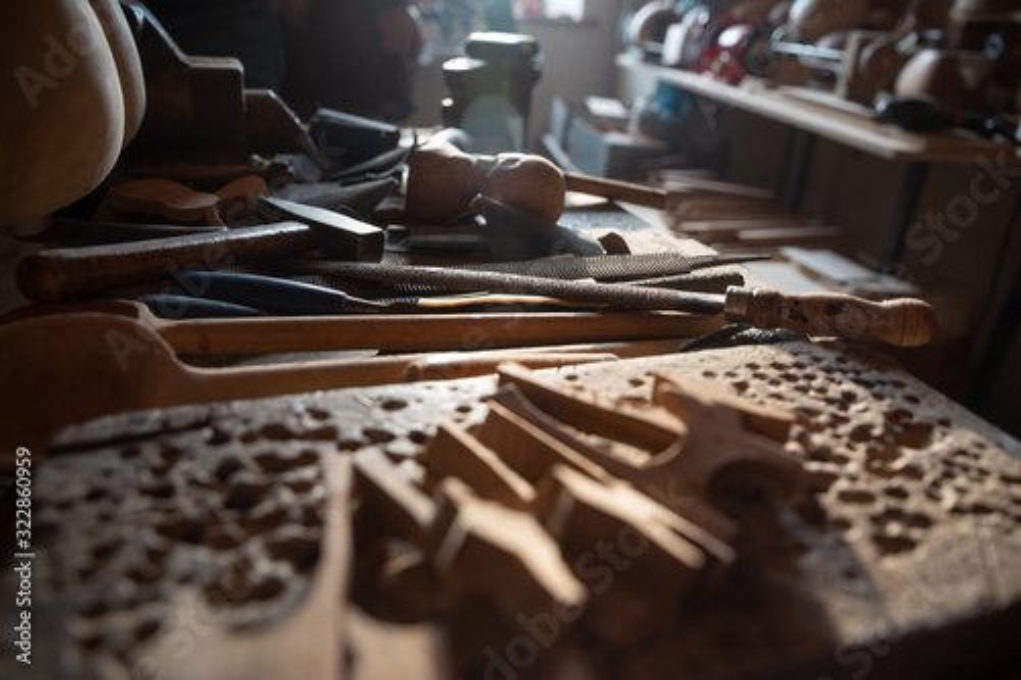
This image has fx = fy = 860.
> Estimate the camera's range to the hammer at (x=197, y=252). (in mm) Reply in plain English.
Roughly 565mm from the viewpoint.
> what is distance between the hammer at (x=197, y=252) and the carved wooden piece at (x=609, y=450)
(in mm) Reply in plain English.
It's about 327mm.
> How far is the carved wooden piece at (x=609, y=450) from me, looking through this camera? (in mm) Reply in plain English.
381mm, roughly.
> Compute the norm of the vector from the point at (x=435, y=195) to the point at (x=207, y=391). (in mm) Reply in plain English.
353mm or so.
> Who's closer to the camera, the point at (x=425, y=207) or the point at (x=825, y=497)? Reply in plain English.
The point at (x=825, y=497) is nearer the lens.
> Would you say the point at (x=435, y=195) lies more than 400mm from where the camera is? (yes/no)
yes
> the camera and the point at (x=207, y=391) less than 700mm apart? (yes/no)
yes
